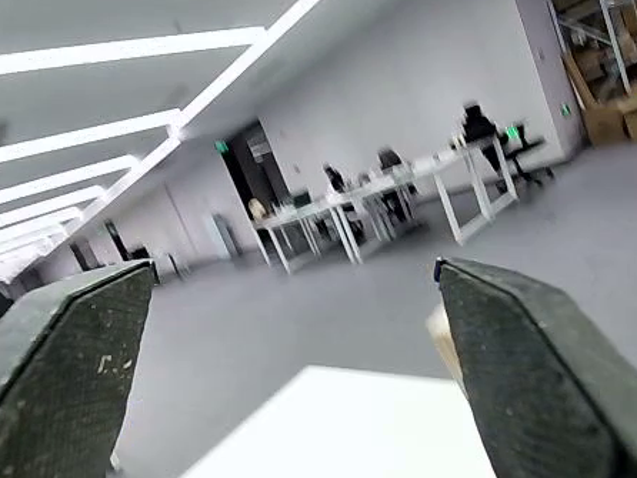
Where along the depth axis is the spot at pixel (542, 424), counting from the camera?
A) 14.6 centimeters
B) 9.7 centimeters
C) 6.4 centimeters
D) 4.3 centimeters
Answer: C)
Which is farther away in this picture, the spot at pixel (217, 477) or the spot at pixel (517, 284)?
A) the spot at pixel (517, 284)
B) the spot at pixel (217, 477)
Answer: B)
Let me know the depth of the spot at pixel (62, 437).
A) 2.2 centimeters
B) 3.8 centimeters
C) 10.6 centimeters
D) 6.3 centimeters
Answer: D)
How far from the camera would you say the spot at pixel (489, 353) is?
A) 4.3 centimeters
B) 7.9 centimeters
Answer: B)
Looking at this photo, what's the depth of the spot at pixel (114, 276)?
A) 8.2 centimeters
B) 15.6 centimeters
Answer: A)
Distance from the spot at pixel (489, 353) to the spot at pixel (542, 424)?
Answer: 1.7 centimeters
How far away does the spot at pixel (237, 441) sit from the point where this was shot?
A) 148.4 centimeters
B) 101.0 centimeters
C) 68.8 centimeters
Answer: C)
